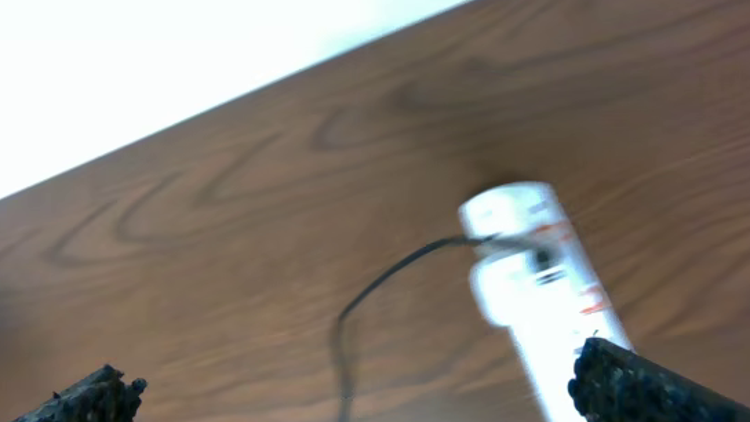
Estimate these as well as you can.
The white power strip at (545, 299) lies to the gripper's right.
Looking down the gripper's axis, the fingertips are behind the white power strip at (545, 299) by 19 cm.
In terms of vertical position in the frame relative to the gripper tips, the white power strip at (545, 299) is further up.
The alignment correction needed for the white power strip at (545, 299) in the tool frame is 14 cm right and 10 cm down.
